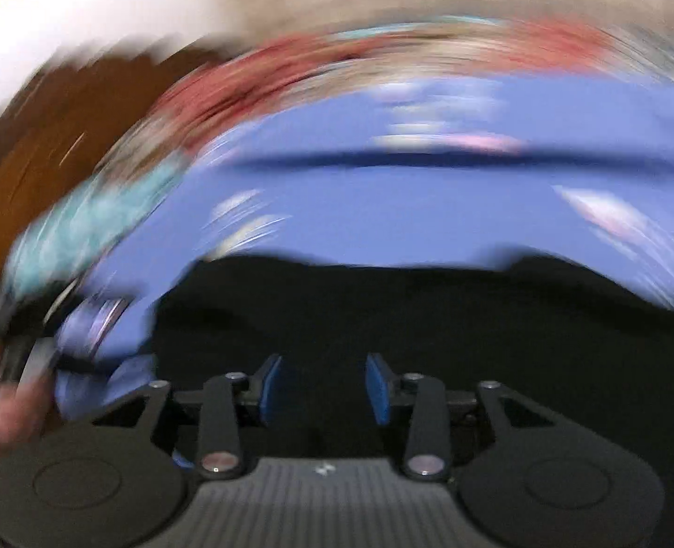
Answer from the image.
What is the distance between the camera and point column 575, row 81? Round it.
Around 0.42 m.
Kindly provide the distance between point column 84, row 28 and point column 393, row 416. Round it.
It's about 1.66 m.
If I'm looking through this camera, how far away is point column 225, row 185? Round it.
Roughly 0.80 m from the viewpoint.
